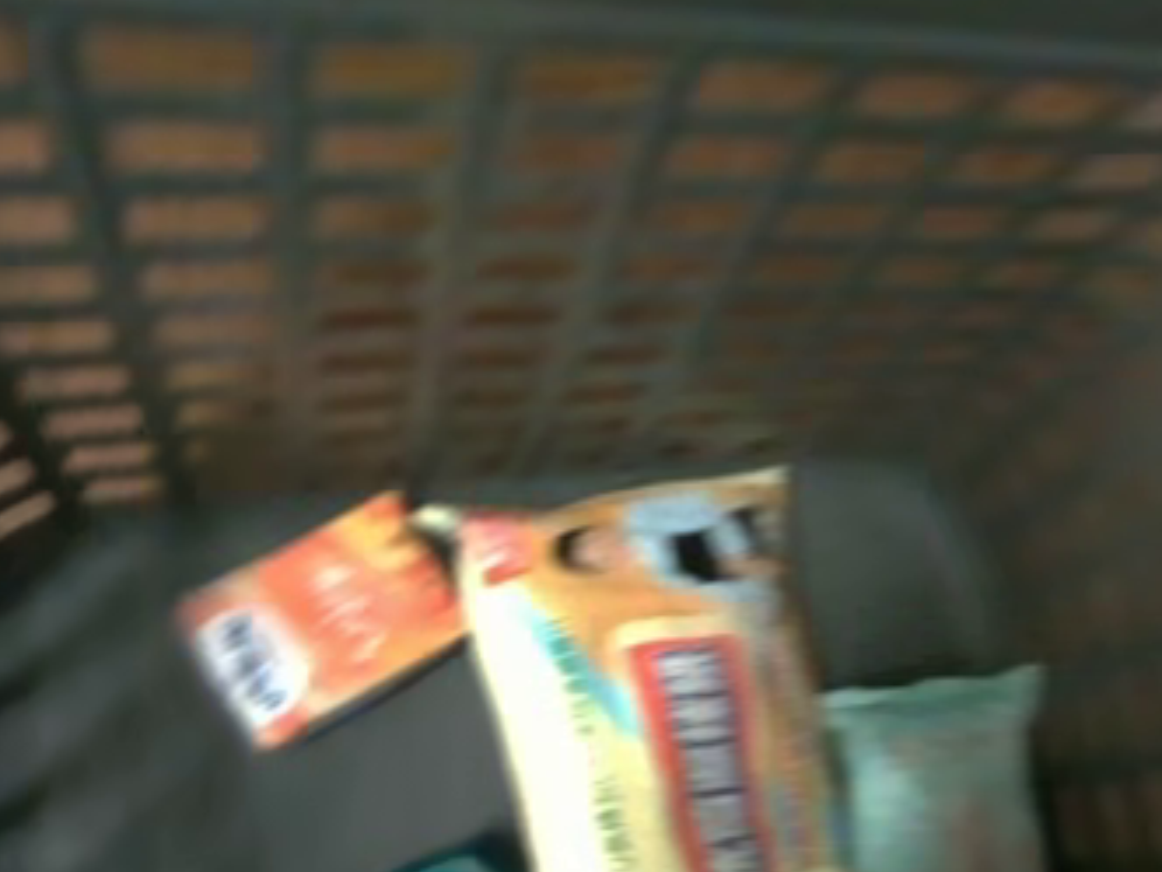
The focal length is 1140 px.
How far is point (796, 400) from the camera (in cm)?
37.7
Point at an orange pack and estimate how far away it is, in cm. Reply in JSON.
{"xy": [330, 618], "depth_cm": 35.0}
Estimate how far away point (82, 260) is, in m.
0.24
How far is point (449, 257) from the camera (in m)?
0.27
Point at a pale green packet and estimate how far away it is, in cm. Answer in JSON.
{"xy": [946, 835], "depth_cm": 38.8}
